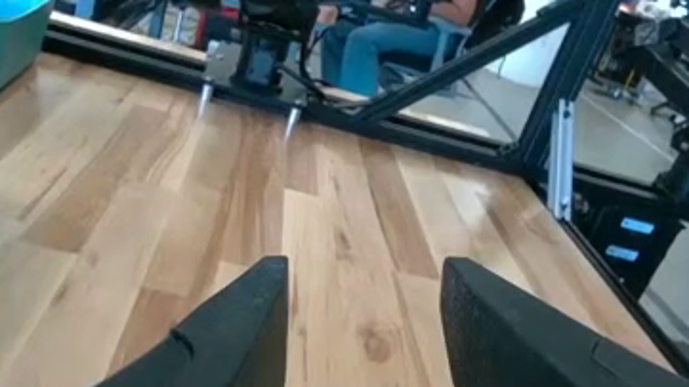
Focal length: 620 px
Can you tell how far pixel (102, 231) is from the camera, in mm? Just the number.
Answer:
420
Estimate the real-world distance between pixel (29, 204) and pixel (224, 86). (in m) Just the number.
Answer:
0.339
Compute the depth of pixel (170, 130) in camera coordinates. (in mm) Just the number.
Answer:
605
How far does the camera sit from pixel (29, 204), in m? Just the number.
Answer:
0.420
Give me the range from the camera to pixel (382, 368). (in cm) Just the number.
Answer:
38.4
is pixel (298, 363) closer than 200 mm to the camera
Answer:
no
